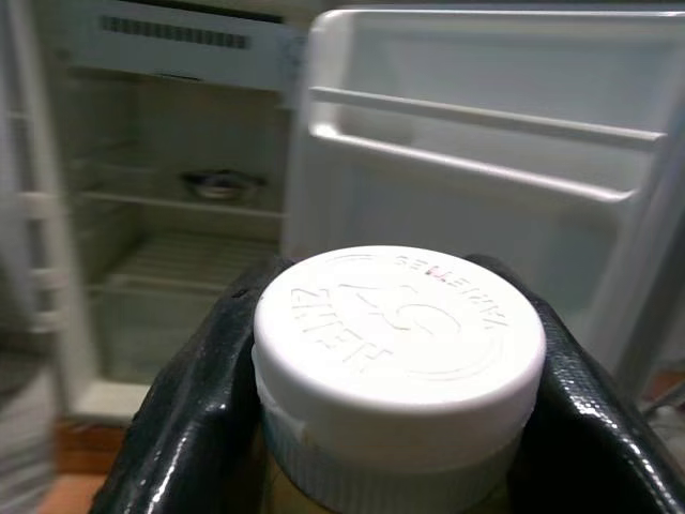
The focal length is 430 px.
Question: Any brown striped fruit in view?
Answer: Nope

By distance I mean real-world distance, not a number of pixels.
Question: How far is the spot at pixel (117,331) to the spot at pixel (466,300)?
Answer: 91.6 centimeters

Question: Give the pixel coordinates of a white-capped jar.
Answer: (398,354)

